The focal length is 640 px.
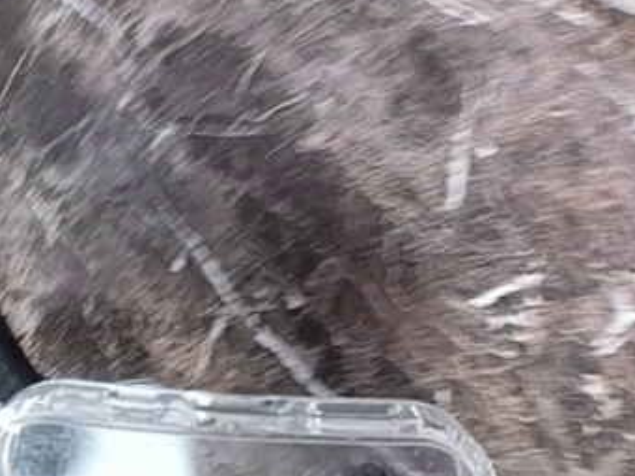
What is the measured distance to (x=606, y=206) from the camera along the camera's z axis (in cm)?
34.2

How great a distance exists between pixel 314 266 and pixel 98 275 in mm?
129

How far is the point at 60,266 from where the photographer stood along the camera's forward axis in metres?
0.370

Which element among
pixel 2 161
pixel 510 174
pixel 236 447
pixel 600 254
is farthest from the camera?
pixel 2 161

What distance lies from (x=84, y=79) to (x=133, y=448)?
393 mm

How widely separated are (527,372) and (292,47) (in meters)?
0.242

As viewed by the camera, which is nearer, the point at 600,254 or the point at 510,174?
the point at 600,254

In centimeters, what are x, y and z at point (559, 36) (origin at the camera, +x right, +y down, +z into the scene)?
(15.8, -13.0, 38.2)

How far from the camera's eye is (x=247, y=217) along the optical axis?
36.4 centimetres

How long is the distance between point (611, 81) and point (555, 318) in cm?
15.7

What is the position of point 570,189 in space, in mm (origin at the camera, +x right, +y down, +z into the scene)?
(145, -29, 348)

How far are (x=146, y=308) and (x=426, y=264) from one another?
6.25 inches

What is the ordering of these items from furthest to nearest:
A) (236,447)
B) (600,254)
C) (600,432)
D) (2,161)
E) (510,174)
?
1. (2,161)
2. (510,174)
3. (600,254)
4. (600,432)
5. (236,447)

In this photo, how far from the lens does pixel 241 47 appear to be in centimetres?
40.6

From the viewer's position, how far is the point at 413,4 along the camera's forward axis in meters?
0.402

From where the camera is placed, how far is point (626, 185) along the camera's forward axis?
0.344m

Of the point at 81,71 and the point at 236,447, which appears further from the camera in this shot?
the point at 81,71

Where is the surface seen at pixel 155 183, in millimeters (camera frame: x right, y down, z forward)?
(-98, -34, 380)

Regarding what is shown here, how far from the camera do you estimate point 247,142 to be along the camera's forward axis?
381 millimetres

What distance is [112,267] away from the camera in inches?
14.35

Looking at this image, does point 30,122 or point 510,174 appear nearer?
point 510,174

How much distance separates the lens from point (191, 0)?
42.7cm

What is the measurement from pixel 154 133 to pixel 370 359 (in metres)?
0.194
